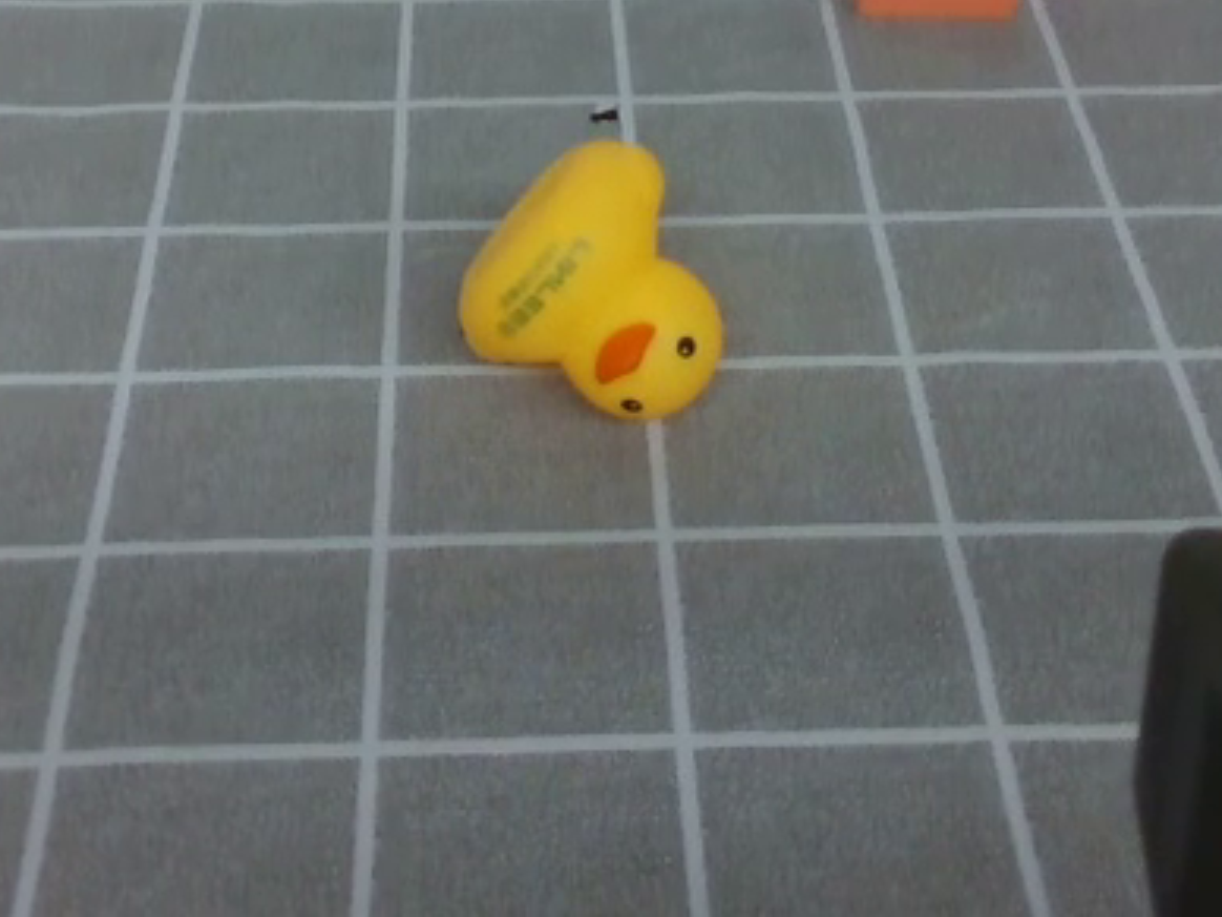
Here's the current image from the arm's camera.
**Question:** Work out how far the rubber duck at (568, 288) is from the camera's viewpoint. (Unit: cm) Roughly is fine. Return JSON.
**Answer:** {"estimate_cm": 33}

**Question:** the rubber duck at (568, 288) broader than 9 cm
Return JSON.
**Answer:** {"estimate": false}

